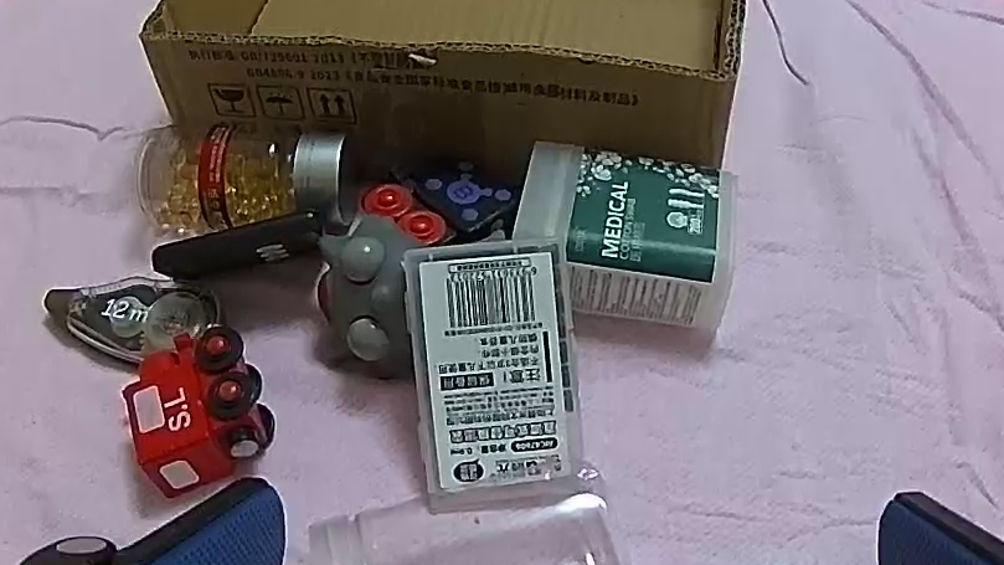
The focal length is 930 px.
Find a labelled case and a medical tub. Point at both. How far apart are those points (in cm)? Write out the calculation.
Labelled case: at (493, 379), depth ≈ 30.6 cm
Medical tub: at (636, 236), depth ≈ 33.5 cm
Difference in the image plane ≈ 6.9 cm
Depth difference = 33.5 - 30.6 = 2.9 cm
Total distance = sqrt(difference in the image plane^2 + depth difference^2) = sqrt(6.9^2 + 2.9^2) = 7.5 cm
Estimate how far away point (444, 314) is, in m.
0.304
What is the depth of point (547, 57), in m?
0.339
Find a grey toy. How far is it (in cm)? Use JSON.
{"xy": [363, 298], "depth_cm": 31.9}
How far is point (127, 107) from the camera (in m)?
0.432
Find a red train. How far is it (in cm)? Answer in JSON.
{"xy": [195, 410], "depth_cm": 29.7}
